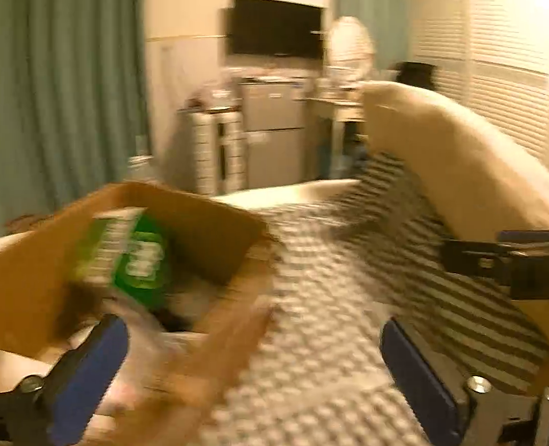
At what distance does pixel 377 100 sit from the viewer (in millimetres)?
576

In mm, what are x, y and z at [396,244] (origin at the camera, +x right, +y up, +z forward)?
(199, -34, 487)

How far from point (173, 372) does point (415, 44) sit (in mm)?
3543

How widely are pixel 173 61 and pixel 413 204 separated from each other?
1901mm

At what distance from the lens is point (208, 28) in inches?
72.44

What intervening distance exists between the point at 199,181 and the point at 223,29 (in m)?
1.127

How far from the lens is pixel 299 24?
81.27 inches

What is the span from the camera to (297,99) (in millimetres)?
1937

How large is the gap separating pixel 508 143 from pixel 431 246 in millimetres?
193

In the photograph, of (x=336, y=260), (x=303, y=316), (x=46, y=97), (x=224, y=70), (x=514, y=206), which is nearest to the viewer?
(x=514, y=206)

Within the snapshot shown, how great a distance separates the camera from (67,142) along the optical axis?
1.695m

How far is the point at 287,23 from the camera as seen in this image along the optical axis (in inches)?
79.40

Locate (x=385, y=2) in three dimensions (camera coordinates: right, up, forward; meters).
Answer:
(1.120, 2.157, 2.391)

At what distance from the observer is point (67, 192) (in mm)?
1799

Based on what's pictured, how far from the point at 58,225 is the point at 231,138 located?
5.075 ft

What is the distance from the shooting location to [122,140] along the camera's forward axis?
1.875 m

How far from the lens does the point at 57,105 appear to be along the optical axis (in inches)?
62.12

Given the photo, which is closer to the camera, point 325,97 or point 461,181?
point 461,181

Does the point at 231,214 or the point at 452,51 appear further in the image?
the point at 452,51

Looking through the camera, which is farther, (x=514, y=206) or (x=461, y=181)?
(x=461, y=181)

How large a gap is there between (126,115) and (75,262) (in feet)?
6.100

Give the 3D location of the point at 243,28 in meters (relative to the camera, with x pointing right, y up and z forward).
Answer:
(-0.198, 1.369, 1.908)

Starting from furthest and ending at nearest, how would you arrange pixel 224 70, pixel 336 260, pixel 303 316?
pixel 224 70 → pixel 336 260 → pixel 303 316
